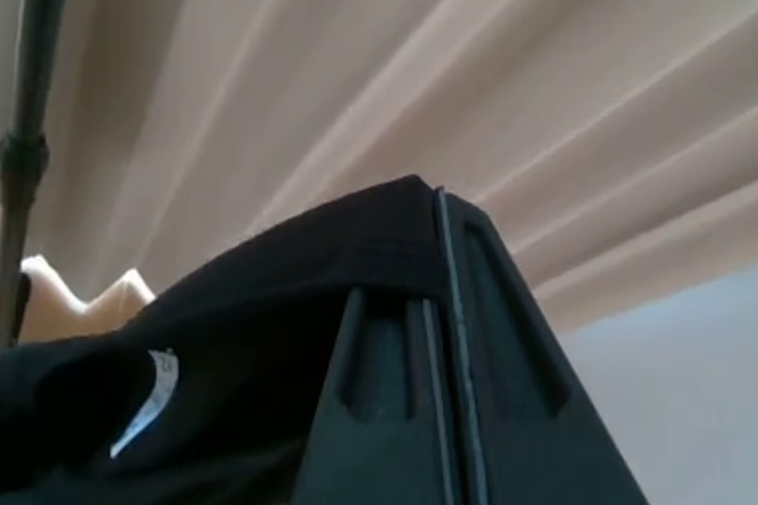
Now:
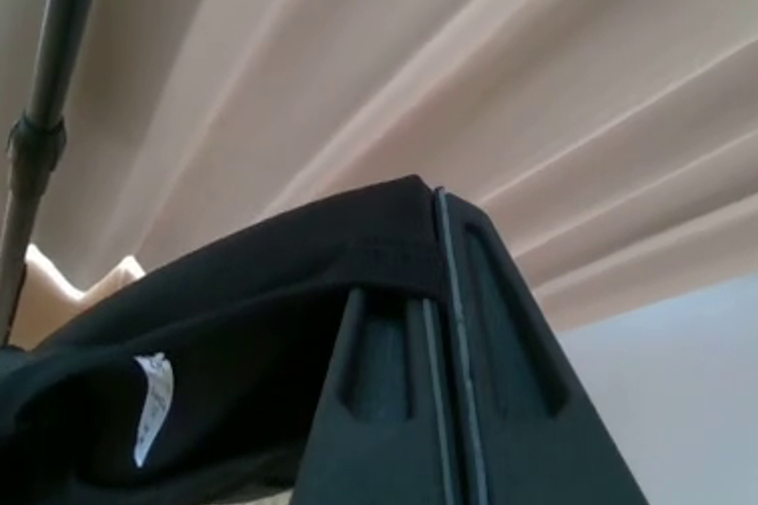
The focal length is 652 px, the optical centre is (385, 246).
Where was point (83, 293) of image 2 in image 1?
[86, 305]
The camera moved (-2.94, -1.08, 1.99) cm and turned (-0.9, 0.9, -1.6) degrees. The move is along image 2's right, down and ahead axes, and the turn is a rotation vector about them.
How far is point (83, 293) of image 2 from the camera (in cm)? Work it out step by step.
In image 1: (86, 305)
Lens distortion: small
Corrected for the turn = (86, 305) rotated by (0.9, -0.9, 1.6) degrees = (72, 287)
Shift in x = 72 - 83 = -11 px
Pixels from centre = 72 - 385 = -313 px
Depth = (focal length · move right - pixels from centre · move ahead) / shift = (652 · (-2.94) - (-313) · 1.99) / (-11) = (-1916.88 - (-622.87)) / (-11) = -1294.01 / (-11) = 117.6 cm
